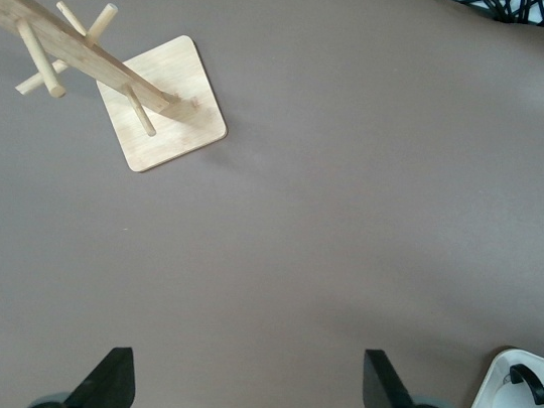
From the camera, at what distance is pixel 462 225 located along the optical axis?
0.564 m

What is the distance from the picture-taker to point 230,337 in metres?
0.598

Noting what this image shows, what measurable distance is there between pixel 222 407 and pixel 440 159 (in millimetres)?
505

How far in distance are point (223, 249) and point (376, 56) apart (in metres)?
0.363

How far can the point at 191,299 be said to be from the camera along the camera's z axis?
0.603 metres

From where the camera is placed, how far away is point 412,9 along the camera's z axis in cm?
56.7

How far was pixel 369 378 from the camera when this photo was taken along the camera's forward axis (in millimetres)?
138

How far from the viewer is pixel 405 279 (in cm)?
57.2

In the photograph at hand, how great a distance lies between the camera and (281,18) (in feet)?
1.919

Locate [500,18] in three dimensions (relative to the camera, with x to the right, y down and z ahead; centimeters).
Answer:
(31.9, -25.9, 55.4)

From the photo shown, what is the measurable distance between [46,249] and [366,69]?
571mm

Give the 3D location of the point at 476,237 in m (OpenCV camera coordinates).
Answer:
(0.296, 0.048, 0.562)

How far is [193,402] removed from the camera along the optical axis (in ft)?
1.984

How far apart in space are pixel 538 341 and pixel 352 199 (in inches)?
13.41

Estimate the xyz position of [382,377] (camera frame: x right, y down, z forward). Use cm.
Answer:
(3.6, 5.6, 12.3)

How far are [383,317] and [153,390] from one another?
1.250 ft

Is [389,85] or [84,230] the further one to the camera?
[84,230]

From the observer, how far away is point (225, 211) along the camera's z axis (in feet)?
1.959

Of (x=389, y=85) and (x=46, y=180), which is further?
(x=46, y=180)

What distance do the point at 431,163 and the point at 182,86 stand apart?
38.4 cm

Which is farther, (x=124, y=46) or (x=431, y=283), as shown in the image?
(x=124, y=46)
